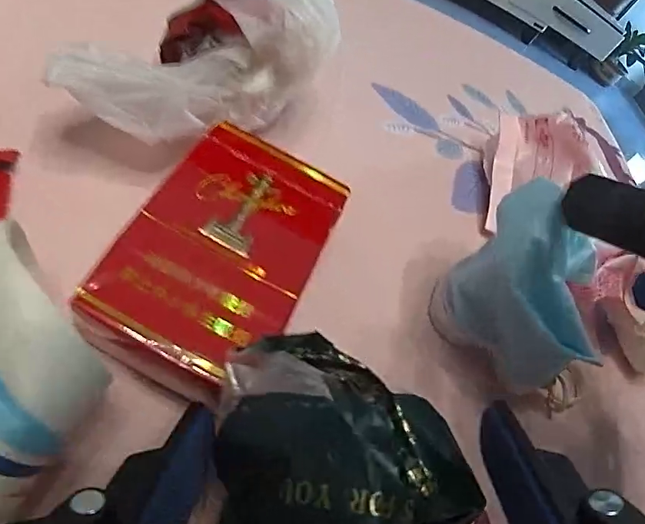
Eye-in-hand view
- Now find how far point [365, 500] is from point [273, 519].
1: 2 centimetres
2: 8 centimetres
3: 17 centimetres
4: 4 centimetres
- 1
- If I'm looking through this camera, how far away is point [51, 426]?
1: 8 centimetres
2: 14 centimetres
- 1
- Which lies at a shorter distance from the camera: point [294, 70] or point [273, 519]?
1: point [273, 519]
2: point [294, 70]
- 1
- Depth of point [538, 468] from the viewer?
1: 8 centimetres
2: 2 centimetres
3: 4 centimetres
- 1
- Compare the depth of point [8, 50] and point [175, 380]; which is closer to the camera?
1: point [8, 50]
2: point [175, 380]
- 2
